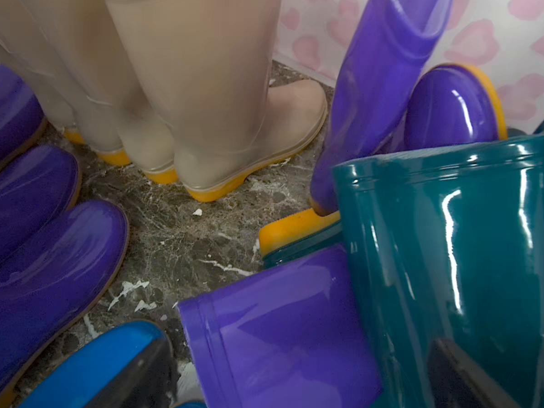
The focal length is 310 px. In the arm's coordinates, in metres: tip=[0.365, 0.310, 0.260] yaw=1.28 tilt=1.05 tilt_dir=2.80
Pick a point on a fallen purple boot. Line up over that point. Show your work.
Fallen purple boot: pixel (281, 350)
Where the gripper would land: (284, 377)
Error right in the image ≈ -0.003 m
Error up in the image ≈ 0.013 m
Image right, in the arm's axes = (cos(yaw), sin(yaw)) = (cos(1.28), sin(1.28)) = (0.287, 0.958)
Image up, in the arm's axes = (-sin(yaw), cos(yaw)) = (-0.958, 0.287)
Move = error right · image right + error up · image up = -0.003 · (0.287, 0.958) + 0.013 · (-0.958, 0.287) = (-0.013, 0.001) m
Goal = tip + move = (0.365, 0.310) + (-0.013, 0.001) = (0.352, 0.311) m
Distance to move = √((-0.013)² + 0.001²) = 0.013 m
Lined up to begin with (within 0.02 m)? 0.013 < 0.02, so yes
